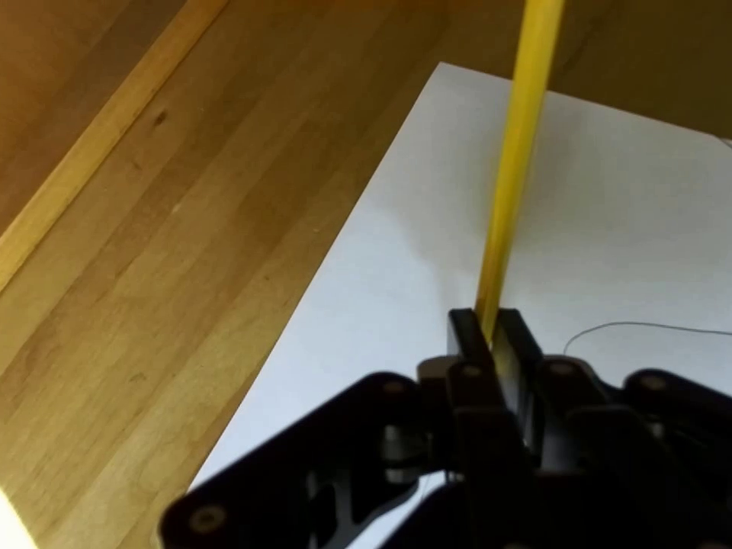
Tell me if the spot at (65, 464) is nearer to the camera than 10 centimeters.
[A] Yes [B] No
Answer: [B] No
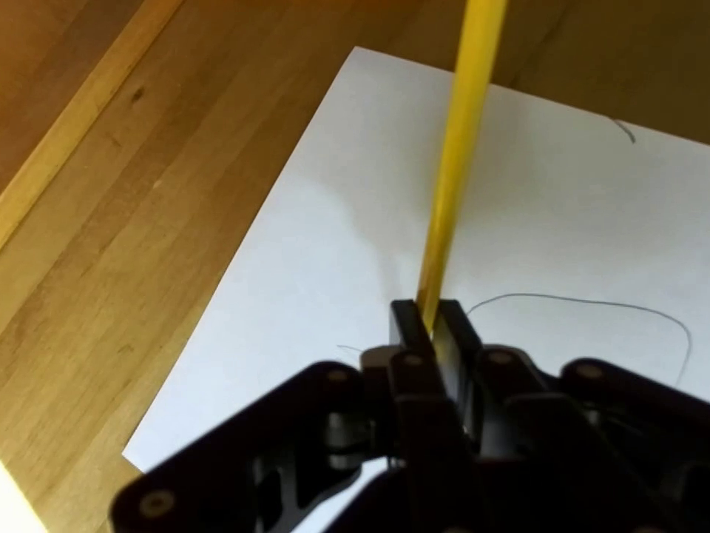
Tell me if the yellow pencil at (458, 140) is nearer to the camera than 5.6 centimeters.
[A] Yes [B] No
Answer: [B] No
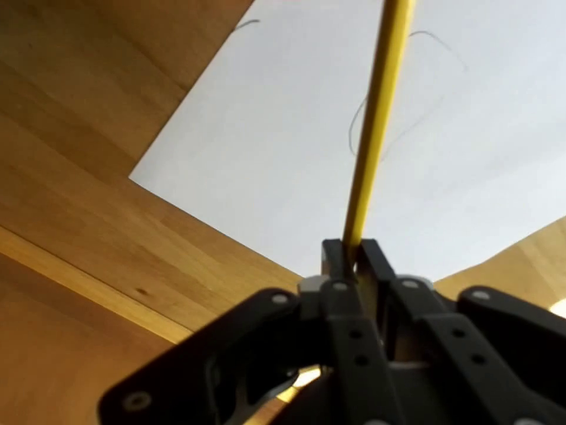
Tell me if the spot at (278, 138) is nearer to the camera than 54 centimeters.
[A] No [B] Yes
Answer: [B] Yes
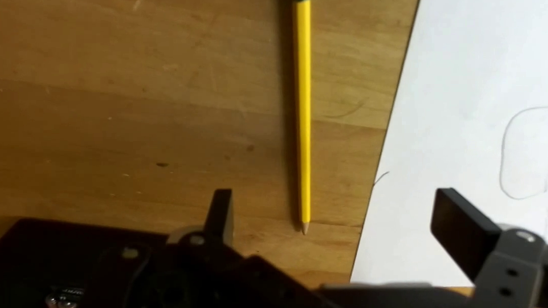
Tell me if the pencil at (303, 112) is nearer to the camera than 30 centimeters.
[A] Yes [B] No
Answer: [A] Yes
